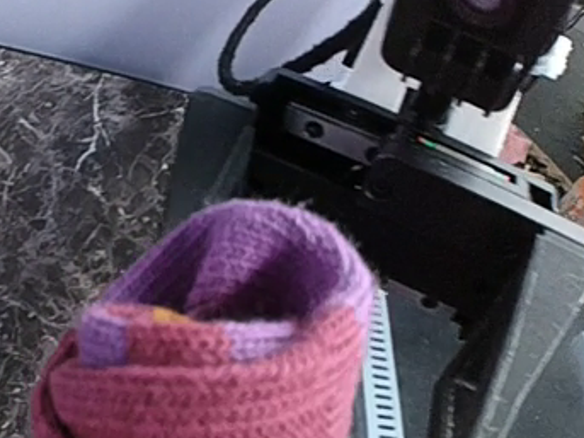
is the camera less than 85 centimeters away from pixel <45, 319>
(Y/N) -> Y.
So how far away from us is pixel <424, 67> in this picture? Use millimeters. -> Maybe 142 millimeters.
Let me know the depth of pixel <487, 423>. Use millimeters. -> Somewhere near 124 millimeters.
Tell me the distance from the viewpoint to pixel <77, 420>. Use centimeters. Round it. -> 6 centimeters or so.
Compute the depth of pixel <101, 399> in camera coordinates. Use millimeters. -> It's 60 millimeters away.
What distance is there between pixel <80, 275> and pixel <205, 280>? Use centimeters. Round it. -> 46 centimeters or so.
